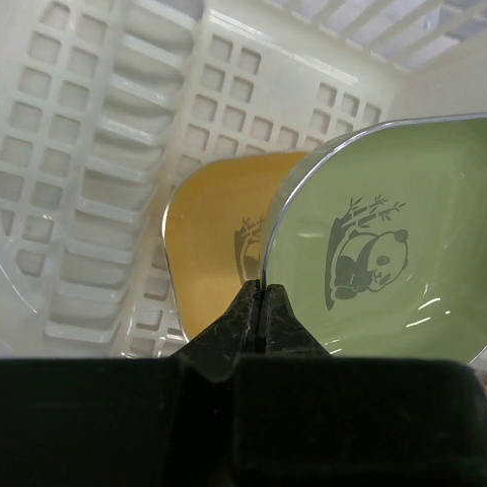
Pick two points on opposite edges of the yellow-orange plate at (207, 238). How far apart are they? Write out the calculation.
Physical size: about 12.7 cm
Edges: (181, 323), (245, 157)
Apparent size = sqrt((245 - 181)^2 + (323 - 157)^2) = 178 px
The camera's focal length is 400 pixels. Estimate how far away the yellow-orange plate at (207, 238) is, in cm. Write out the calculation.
Depth = focal length * physical size / apparent size = 400 * 12.7 / 178 = 28.5 cm
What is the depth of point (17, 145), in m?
0.246
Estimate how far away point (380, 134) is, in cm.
16.3
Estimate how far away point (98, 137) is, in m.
0.262
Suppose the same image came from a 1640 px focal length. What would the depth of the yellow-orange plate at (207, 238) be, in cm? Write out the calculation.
Depth = focal length * physical size / apparent size = 1640 * 12.7 / 178 = 117.0 cm
